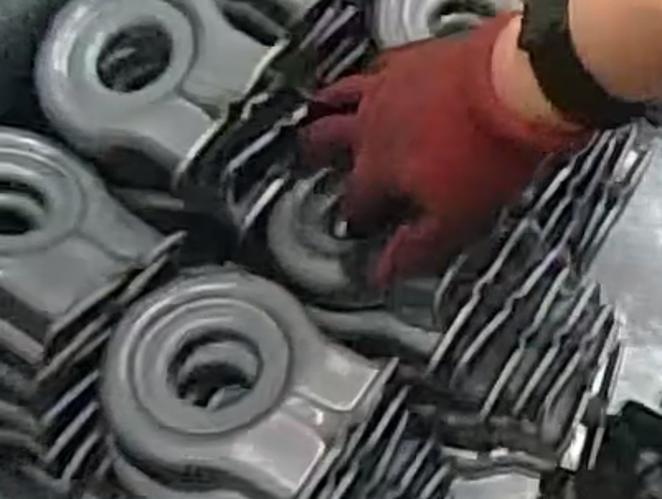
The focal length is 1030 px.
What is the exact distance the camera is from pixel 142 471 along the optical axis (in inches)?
19.12

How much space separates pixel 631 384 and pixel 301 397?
0.21 metres

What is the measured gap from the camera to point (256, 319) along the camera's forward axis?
0.50m

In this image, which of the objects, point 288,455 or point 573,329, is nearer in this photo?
point 288,455

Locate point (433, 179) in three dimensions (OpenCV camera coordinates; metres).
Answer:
(0.042, -0.029, 0.424)

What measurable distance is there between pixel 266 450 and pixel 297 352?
0.151ft

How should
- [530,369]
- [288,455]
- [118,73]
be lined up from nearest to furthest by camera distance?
[288,455] < [530,369] < [118,73]

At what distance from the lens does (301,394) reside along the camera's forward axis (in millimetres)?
468

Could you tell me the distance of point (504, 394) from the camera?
19.90 inches

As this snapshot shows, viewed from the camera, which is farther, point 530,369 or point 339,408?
point 530,369

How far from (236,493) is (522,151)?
0.20m

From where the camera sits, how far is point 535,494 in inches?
22.56

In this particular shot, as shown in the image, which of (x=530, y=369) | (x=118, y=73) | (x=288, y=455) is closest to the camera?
(x=288, y=455)

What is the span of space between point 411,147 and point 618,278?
232 millimetres

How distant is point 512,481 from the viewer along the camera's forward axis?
0.58 meters

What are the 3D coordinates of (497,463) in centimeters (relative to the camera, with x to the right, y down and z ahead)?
(9.2, 11.8, 56.8)

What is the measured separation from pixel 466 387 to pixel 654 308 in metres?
0.17

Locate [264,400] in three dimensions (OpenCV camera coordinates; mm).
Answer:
(-28, 67, 471)

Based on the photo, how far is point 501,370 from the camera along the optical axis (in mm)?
500

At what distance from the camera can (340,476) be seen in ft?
1.54

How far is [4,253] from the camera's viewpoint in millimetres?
494

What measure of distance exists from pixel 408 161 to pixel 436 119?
28 millimetres

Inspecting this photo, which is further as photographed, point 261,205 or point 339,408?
point 261,205
